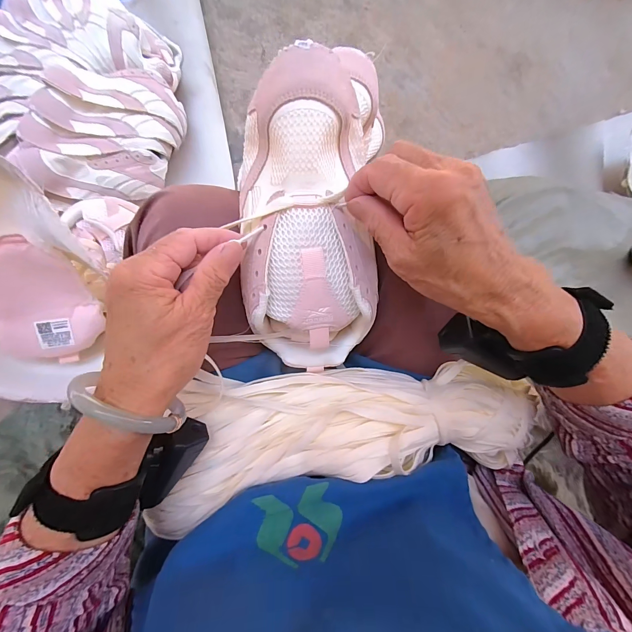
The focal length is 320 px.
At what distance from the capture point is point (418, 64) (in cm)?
72.9

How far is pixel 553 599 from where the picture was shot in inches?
6.58

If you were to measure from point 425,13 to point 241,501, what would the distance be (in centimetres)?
101.7

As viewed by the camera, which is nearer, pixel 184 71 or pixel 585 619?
pixel 585 619

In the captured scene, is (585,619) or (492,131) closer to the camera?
(585,619)

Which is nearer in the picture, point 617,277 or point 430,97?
point 617,277

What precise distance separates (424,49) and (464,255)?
0.826 meters

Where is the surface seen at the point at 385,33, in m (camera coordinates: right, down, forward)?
(0.155, -0.631, 0.705)

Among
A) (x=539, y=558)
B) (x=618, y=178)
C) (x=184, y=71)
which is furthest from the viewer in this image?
(x=618, y=178)

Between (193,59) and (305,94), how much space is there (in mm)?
620

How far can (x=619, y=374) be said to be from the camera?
188mm

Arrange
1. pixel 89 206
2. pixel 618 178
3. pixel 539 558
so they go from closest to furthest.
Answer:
pixel 539 558, pixel 89 206, pixel 618 178

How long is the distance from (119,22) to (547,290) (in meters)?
0.719

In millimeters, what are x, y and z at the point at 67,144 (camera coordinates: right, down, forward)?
(-386, -267, 490)

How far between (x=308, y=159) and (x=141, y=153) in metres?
0.482

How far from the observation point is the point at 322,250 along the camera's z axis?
0.220 meters

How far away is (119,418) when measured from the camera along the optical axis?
0.172 metres

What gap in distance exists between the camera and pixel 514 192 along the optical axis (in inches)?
21.82

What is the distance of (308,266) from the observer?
22.0 centimetres

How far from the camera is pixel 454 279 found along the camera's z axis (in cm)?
17.8

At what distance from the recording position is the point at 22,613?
0.564ft

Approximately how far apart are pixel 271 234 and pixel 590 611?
0.892 feet

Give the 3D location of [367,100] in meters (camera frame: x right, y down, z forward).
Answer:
(0.038, -0.158, 0.232)
